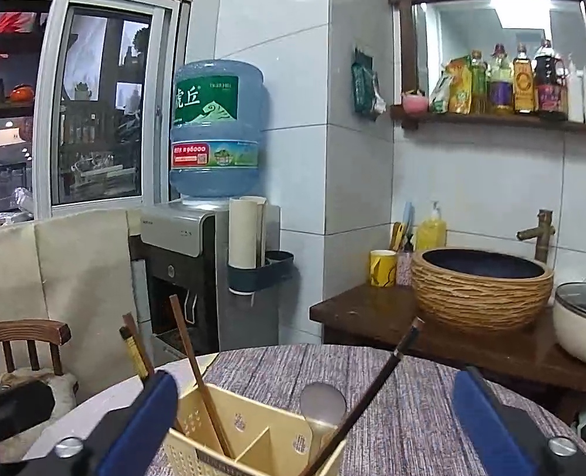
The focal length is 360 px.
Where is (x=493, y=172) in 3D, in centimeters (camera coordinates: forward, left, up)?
(100.7, -62.7, 22.2)

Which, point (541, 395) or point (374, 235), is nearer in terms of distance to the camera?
point (541, 395)

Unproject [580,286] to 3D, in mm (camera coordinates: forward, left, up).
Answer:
(652, -680, -99)

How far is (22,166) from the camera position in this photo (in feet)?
2.91

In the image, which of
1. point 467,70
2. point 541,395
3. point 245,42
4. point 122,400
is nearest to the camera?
point 122,400

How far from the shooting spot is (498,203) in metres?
1.00

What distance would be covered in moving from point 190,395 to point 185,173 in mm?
752

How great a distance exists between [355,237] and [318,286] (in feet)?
0.67

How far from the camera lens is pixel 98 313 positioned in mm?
967

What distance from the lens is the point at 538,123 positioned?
2.715 ft

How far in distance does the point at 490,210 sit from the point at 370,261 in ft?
1.42

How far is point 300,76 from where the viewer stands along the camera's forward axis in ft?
3.13

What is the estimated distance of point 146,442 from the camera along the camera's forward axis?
0.269ft

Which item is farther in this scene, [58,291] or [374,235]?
[374,235]

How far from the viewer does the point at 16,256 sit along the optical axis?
0.76 meters

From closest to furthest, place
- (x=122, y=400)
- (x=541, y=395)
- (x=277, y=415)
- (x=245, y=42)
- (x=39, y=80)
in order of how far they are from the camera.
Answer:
(x=277, y=415), (x=122, y=400), (x=541, y=395), (x=39, y=80), (x=245, y=42)

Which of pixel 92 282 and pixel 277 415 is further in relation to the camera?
pixel 92 282

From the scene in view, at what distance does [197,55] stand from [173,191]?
499mm

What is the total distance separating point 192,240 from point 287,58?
0.59 meters

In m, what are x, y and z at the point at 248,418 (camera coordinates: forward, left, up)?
(0.281, 0.040, -0.154)

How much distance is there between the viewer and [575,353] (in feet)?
1.79

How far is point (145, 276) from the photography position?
1082 millimetres

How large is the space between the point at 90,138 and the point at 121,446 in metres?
1.15
